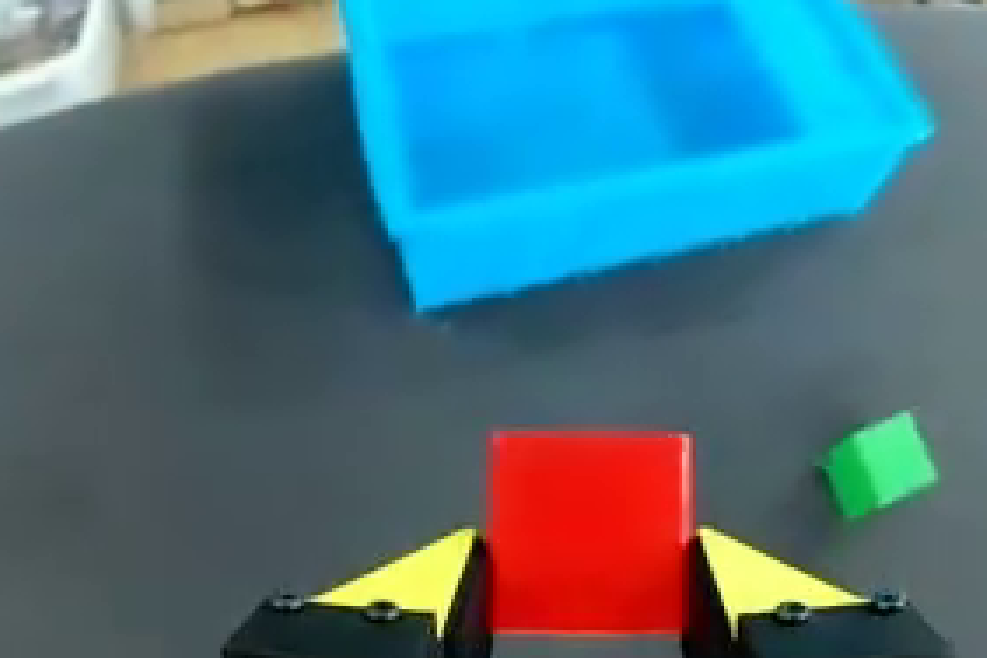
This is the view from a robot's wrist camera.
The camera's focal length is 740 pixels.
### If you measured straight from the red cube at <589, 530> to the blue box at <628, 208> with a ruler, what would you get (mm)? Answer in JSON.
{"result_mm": 178}

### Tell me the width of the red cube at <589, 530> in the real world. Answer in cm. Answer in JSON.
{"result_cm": 3.2}

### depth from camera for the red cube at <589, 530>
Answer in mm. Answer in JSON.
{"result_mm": 110}

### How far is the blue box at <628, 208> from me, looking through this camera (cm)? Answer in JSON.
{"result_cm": 27.6}

